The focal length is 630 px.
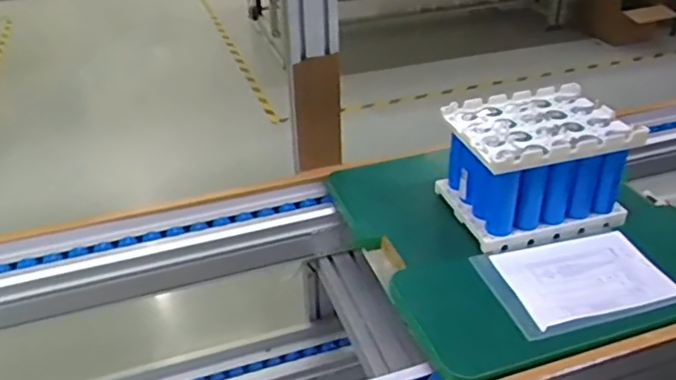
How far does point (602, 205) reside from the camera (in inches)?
38.94

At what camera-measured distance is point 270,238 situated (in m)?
1.127

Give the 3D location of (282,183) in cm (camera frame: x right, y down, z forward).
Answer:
(-10.3, -1.3, 116.5)

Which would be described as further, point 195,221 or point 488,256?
point 195,221

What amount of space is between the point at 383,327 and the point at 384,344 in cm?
3.8

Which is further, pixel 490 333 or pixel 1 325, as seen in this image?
pixel 1 325

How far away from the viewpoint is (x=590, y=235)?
95.8 centimetres

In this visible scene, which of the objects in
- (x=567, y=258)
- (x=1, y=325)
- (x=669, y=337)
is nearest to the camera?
(x=669, y=337)

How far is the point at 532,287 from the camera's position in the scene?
0.864 metres

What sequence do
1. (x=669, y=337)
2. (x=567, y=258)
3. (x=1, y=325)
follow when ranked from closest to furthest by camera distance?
(x=669, y=337) → (x=567, y=258) → (x=1, y=325)

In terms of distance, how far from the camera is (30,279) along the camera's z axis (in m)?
1.038

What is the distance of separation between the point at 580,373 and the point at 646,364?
0.346 feet

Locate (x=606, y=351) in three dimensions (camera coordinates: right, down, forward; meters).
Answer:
(0.333, 0.200, 0.776)

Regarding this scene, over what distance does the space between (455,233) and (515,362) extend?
271 millimetres

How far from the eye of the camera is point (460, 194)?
3.356 ft

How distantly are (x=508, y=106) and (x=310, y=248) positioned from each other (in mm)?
436

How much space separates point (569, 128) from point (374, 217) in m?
0.328

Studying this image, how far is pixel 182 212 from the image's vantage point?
3.687 ft

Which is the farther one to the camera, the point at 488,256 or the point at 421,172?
the point at 421,172

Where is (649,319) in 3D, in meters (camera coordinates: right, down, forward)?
(0.402, 0.167, 0.809)

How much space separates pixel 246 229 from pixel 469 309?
1.460ft

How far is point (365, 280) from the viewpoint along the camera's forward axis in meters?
1.121

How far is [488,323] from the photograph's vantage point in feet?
2.673
